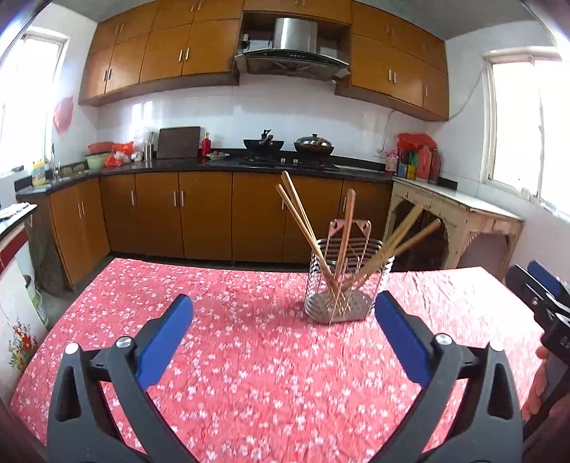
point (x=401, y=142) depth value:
1814 mm
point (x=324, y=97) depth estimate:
1712 mm
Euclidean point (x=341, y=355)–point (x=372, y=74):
1880 mm
